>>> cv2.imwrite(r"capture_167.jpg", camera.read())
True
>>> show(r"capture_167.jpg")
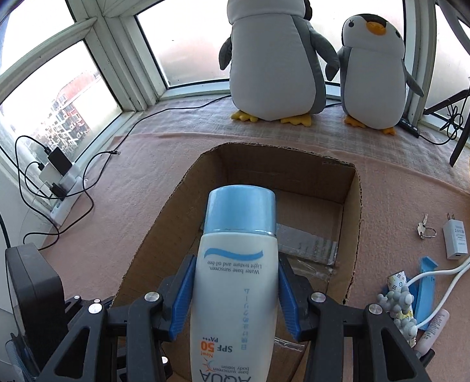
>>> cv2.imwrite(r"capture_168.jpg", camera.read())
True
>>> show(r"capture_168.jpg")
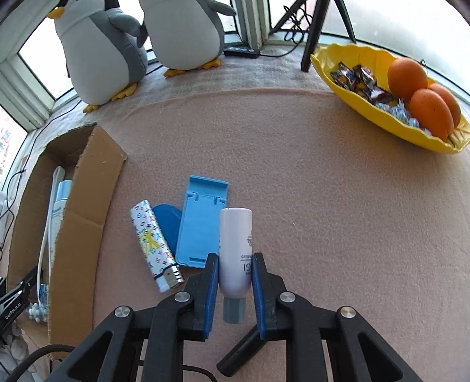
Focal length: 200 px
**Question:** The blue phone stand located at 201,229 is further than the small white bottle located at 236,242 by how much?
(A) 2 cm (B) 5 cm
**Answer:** B

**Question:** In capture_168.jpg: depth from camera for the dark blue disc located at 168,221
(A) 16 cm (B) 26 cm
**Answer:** A

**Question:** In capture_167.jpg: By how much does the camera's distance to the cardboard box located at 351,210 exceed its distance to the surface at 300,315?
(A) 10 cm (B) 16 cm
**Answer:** A

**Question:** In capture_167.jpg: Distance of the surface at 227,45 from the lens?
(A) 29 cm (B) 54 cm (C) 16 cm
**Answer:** A

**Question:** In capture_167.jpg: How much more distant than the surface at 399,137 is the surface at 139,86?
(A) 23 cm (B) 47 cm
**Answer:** A

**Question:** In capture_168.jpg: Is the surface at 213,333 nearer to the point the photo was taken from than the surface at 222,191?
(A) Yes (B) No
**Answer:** A

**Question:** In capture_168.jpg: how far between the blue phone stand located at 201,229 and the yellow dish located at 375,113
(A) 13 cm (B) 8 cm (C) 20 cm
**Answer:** C

